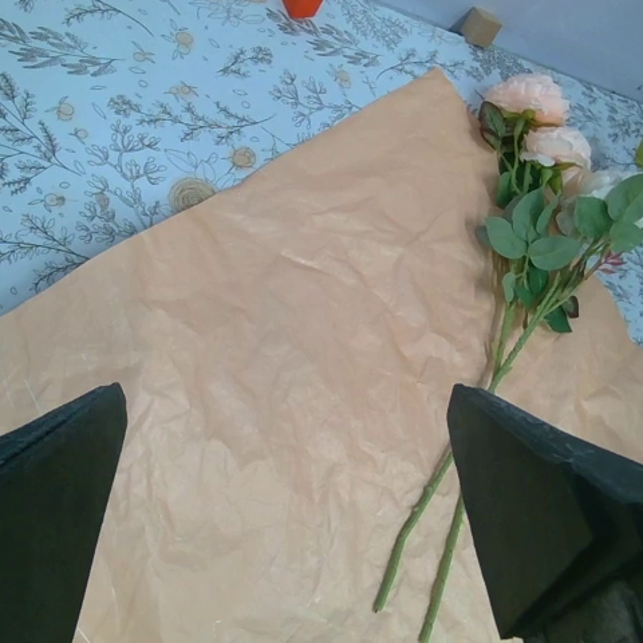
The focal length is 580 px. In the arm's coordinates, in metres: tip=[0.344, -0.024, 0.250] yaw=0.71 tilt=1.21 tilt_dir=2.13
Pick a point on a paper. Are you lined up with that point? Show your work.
Paper: pixel (281, 320)
Where the gripper would land if lowered vertically: (150, 463)
Gap right in the image ≈ 0.084 m
Gap up in the image ≈ 0.103 m
Image right, in the arm's axes = (cos(yaw), sin(yaw)) = (cos(0.71), sin(0.71)) = (0.758, 0.652)
Image up, in the arm's axes = (-sin(yaw), cos(yaw)) = (-0.652, 0.758)
Move = gap right * image right + gap up * image up = 0.084 * (0.758, 0.652) + 0.103 * (-0.652, 0.758) = (-0.003, 0.133) m
Goal = tip + move = (0.344, -0.024) + (-0.003, 0.133) = (0.341, 0.109) m
Distance to move = sqrt((-0.003)^2 + 0.133^2) = 0.133 m
Lined up (within 0.02 m)? 0.133 >= 0.02, so no
